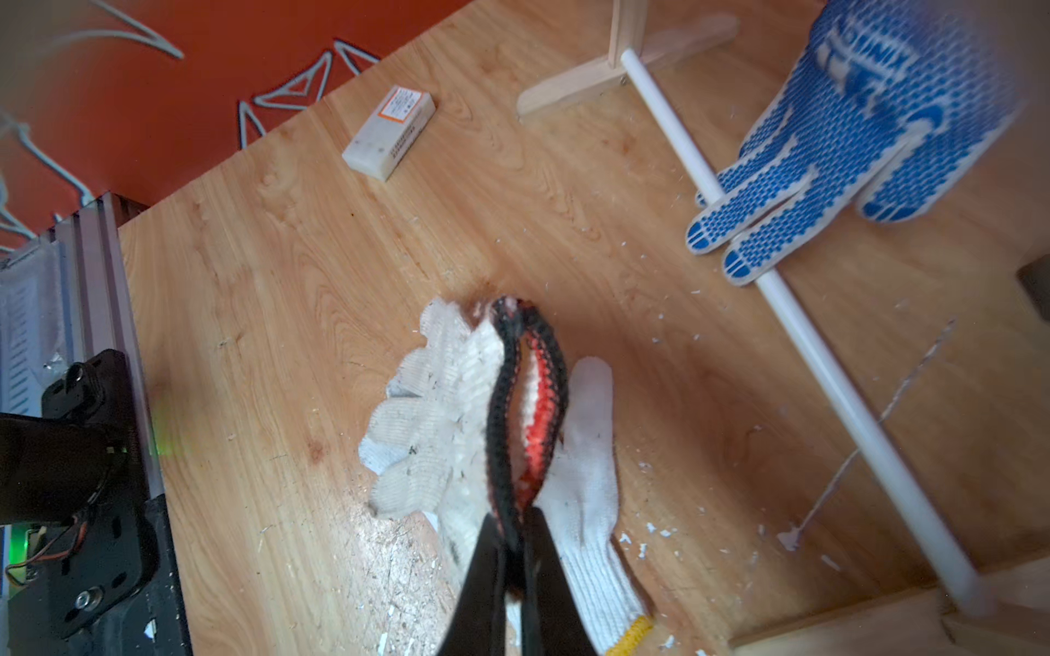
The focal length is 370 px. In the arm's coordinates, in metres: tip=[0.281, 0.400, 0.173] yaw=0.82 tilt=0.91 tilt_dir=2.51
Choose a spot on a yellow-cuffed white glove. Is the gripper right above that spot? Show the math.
Yellow-cuffed white glove: pixel (585, 472)
Spot straight below the gripper: (553, 514)
Offset right in the picture ~ 0.023 m
Offset up in the picture ~ 0.023 m
Picture right, in the arm's axes = (cos(yaw), sin(yaw)) = (cos(0.82), sin(0.82)) = (0.682, 0.731)
Picture up, in the arm's axes = (-sin(yaw), cos(yaw)) = (-0.731, 0.682)
Move = offset right * picture right + offset up * picture up = 0.023 * (0.682, 0.731) + 0.023 * (-0.731, 0.682) = (-0.001, 0.032) m
Goal = tip + move = (0.281, 0.400) + (-0.001, 0.032) = (0.280, 0.432) m
Distance to move = sqrt((-0.001)**2 + 0.032**2) = 0.032 m
Lined up (within 0.02 m)? 0.032 >= 0.02, so no
